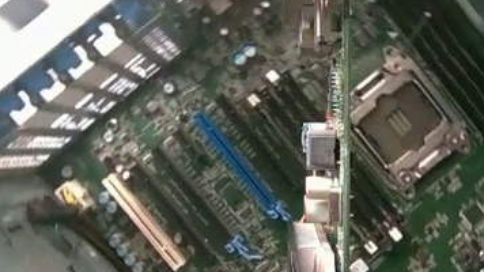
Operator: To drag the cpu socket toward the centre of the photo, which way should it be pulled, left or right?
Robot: left
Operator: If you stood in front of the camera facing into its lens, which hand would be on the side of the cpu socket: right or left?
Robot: left
